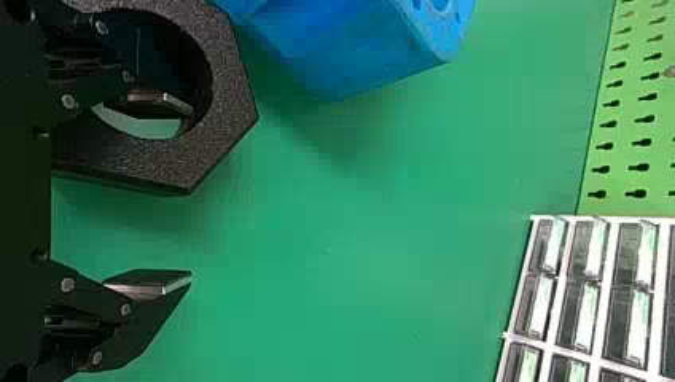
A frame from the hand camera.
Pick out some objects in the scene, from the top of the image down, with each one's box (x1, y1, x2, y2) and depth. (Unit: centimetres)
blue plastic block: [215, 0, 474, 100], 18.4 cm
green perforated board: [578, 0, 675, 216], 56.2 cm

